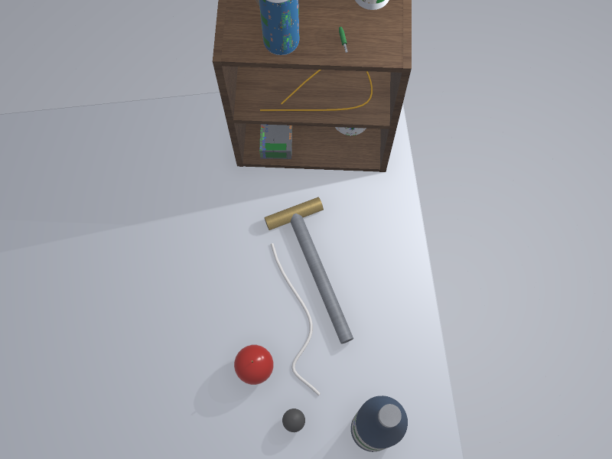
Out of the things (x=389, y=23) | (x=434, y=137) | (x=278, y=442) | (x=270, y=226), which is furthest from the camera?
(x=434, y=137)

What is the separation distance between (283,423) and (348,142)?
547 mm

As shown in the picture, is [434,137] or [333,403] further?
[434,137]

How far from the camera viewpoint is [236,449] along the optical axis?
1274 millimetres

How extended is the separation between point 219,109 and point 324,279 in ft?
1.36

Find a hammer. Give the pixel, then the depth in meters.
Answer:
(313, 259), 1.355 meters

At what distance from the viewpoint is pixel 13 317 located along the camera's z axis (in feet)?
4.43

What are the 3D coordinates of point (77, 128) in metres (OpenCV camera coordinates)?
(-0.455, -0.202, 1.471)

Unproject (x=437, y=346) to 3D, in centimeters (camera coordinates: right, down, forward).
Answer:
(23.6, 21.0, 132.9)

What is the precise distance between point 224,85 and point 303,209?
328 mm

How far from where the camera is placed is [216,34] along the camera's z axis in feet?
3.58

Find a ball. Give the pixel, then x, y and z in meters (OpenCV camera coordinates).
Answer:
(294, 420), at (-0.020, 0.323, 1.250)

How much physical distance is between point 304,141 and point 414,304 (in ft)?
1.25

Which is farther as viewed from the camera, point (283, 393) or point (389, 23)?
point (283, 393)

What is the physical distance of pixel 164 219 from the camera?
1.41 m

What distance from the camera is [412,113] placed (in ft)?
7.34

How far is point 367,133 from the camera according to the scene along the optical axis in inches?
57.09

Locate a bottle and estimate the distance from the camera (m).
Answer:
[379,424], 1.032 m

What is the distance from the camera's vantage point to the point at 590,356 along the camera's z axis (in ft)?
6.57

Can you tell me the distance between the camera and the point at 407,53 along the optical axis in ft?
3.54
